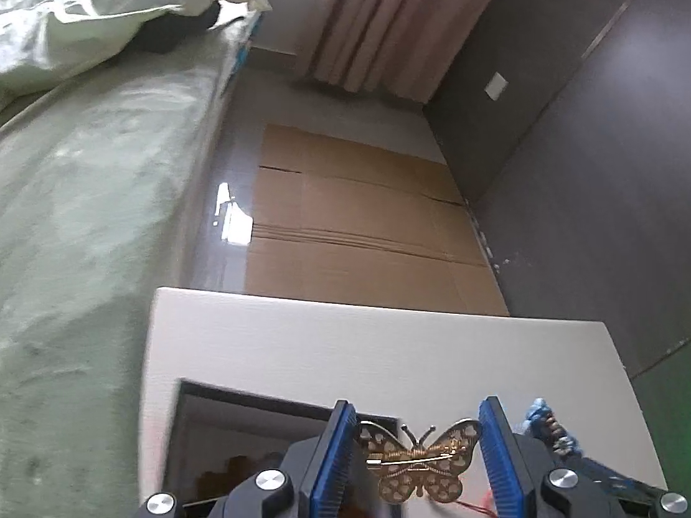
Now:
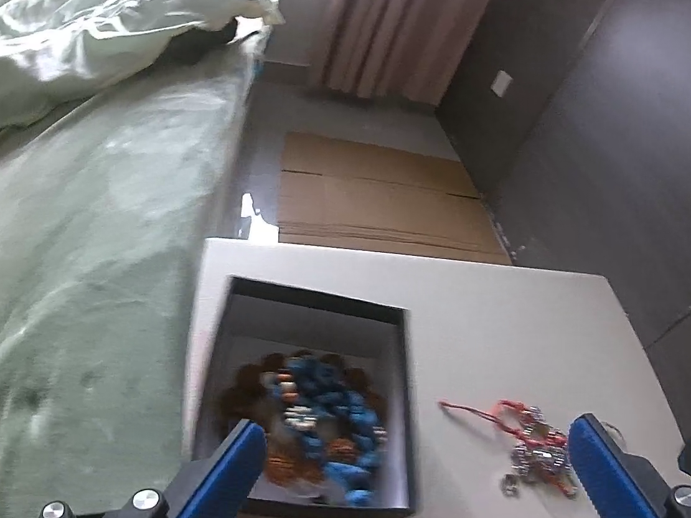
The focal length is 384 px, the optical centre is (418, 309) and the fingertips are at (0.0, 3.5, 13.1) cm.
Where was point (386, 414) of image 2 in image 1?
out of view
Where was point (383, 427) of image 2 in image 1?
out of view
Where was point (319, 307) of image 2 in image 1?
[282, 411]
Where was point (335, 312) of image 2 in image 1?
[301, 416]
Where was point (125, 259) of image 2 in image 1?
[64, 313]
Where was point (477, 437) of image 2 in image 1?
out of view
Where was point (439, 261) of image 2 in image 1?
[423, 315]
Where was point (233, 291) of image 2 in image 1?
[183, 392]
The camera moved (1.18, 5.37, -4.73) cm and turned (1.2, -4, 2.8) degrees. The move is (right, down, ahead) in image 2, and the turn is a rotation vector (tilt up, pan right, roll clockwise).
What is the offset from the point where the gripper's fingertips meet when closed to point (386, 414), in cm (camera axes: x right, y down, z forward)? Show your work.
Same point in image 1: out of view, so can't triangulate
Depth by eye ~ 20.2 cm
Right of the camera ~ -1.7 cm
Down from the camera ~ 5.7 cm
From the fingertips = (right, down, depth) - fingertips = (-1.7, 5.7, 20.2) - (0.0, 3.5, 13.1) = (-1.7, 2.2, 7.1) cm
Between the fingers? no
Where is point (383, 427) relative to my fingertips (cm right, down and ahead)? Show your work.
Same point in image 1: out of view, so can't triangulate
Depth by eye ~ 19.6 cm
Right of the camera ~ -1.8 cm
Down from the camera ~ 6.3 cm
From the fingertips = (right, down, depth) - fingertips = (-1.8, 6.3, 19.6) - (0.0, 3.5, 13.1) = (-1.8, 2.8, 6.5) cm
Between the fingers? no
